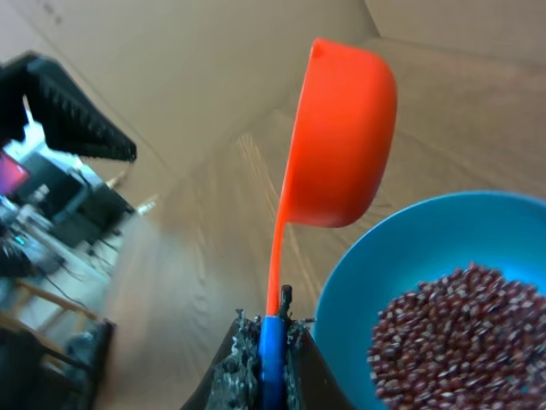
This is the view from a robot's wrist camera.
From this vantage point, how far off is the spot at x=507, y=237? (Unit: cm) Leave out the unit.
23.9
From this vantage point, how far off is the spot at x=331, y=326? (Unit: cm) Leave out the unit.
25.8
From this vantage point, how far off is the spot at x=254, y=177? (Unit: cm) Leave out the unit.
72.3
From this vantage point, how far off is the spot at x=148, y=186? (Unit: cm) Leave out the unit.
99.7
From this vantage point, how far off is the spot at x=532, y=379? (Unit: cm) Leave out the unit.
20.0
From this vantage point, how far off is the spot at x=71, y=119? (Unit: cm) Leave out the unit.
24.0
